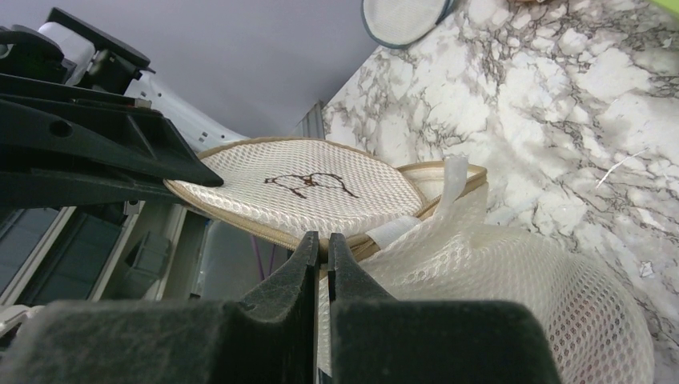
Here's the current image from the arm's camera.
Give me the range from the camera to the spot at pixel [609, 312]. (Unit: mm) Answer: 195
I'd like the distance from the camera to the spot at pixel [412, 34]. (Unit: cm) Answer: 58.7
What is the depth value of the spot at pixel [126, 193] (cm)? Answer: 18.3
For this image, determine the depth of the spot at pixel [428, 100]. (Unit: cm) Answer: 49.6
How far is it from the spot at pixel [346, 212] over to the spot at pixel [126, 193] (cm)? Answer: 11.7
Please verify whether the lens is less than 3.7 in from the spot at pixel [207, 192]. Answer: nope
